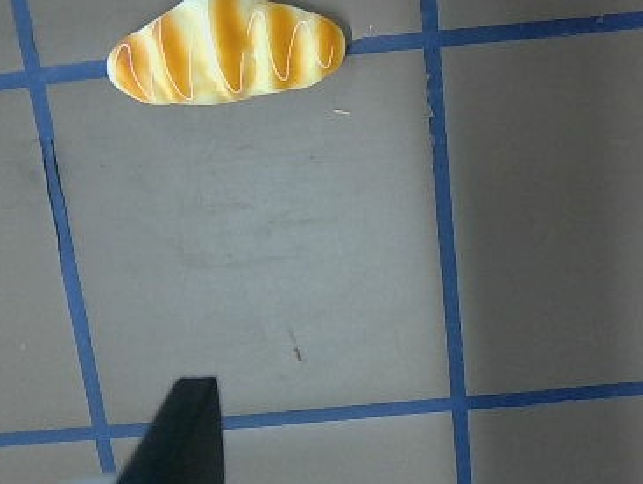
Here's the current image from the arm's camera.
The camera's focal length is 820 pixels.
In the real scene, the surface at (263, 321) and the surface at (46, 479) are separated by 0.190 m, point to point.
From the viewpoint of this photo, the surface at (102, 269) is 0.536 m away.
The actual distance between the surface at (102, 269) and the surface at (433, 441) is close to 0.241 m.
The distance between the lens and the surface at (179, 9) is 0.458 m.
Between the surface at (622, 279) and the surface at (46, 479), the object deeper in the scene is the surface at (46, 479).
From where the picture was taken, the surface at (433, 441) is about 0.549 m away.
